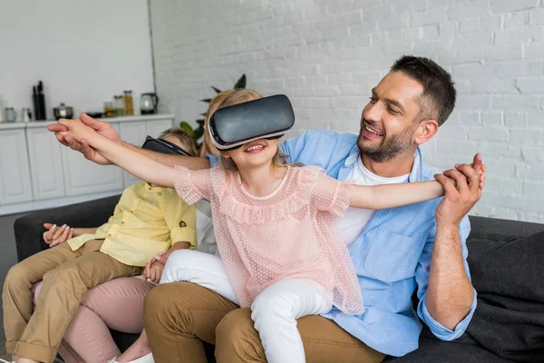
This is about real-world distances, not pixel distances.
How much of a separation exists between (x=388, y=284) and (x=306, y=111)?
9.37 feet

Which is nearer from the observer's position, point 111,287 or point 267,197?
point 267,197

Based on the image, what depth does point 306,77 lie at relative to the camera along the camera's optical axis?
431 centimetres

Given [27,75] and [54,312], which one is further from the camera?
[27,75]

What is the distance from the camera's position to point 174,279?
1646mm

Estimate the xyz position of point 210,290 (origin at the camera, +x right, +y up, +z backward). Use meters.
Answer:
(-0.18, -0.33, -1.65)

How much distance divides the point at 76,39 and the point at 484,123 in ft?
15.0

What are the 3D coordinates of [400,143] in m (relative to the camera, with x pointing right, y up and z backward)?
(0.39, 0.11, -1.65)

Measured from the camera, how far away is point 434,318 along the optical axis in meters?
1.55

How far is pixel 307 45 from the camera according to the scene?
4.28m

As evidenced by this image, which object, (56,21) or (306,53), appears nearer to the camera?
(306,53)

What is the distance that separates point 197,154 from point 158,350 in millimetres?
875

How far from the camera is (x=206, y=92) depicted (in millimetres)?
5648

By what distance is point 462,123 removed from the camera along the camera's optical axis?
3.24 m

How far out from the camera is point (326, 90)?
413 cm

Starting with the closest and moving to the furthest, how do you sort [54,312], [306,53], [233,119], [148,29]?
1. [233,119]
2. [54,312]
3. [306,53]
4. [148,29]

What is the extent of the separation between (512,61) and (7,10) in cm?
483

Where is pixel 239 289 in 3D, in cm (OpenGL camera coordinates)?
(-10, -32, -162)

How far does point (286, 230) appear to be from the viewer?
5.16ft

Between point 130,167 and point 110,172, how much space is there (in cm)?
450

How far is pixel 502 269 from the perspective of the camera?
1.60 m

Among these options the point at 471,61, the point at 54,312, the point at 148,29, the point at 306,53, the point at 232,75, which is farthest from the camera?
the point at 148,29

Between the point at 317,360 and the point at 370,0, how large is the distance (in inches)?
112
